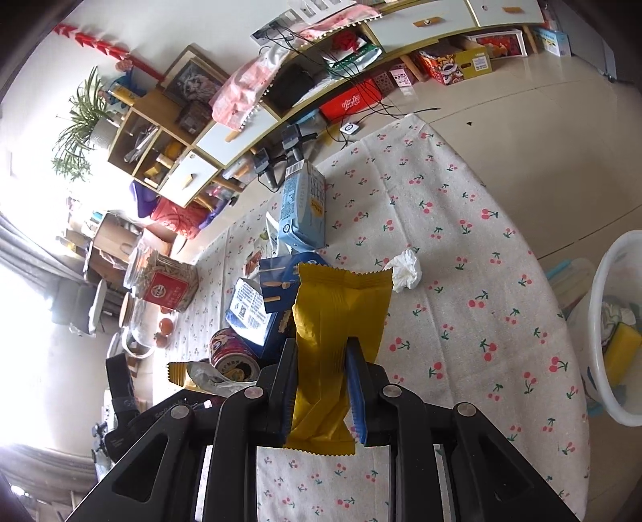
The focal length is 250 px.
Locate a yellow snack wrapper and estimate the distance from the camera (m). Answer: x=337, y=317, 0.120 m
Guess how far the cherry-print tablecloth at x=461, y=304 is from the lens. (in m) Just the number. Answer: 0.179
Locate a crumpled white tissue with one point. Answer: x=405, y=271
